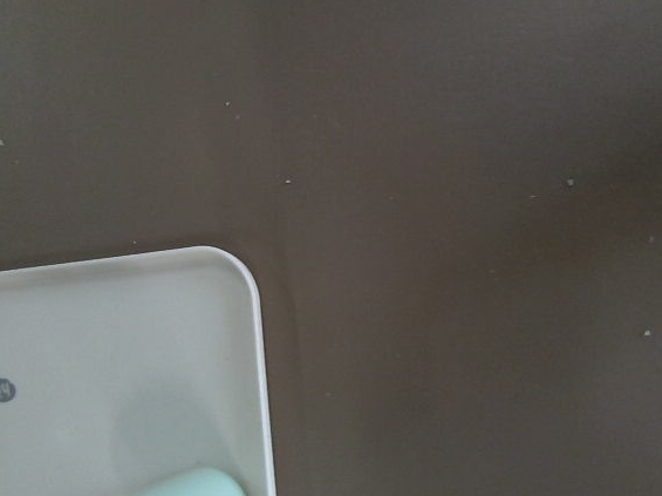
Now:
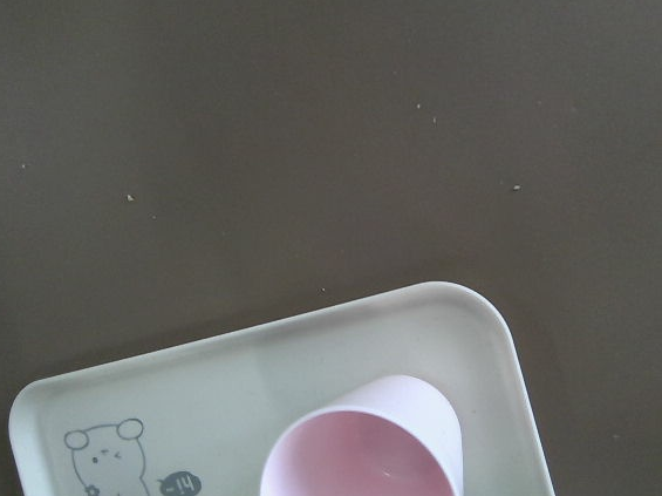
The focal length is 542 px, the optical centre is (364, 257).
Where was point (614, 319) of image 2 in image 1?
[341, 298]
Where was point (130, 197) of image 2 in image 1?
[1, 142]
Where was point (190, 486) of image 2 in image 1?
[7, 391]
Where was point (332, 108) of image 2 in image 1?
[162, 94]
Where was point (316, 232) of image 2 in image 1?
[136, 194]
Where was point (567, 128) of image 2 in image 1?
[330, 139]
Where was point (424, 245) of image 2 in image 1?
[213, 217]
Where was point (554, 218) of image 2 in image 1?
[310, 210]
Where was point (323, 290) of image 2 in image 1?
[134, 242]
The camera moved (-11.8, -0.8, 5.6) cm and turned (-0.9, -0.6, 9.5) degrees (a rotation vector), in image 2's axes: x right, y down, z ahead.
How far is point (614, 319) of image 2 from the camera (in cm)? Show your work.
In image 1: (341, 298)
Lens distortion: small
Without the rotation = (341, 298) rotated by (0.9, 0.6, -9.5) degrees = (353, 292)
Disparity in x = 353 - 614 = -261 px
Pixels from centre = 353 - 364 = -11 px
Depth = (focal length * move right - pixels from centre * move ahead) / disparity = (542 * (-11.8) - (-11) * 5.6) / (-261) = (-6395.6 - (-61.6)) / (-261) = -6334 / (-261) = 24.3 cm
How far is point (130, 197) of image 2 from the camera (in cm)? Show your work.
In image 1: (1, 142)
Lens distortion: small
Without the rotation = (1, 142) rotated by (0.9, 0.6, -9.5) degrees = (-6, 195)
Disparity in x = -6 - 130 = -136 px
Pixels from centre = -6 - 364 = -370 px
Depth = (focal length * move right - pixels from centre * move ahead) / disparity = (542 * (-11.8) - (-370) * 5.6) / (-136) = (-6395.6 - (-2072)) / (-136) = -4323.6 / (-136) = 31.8 cm
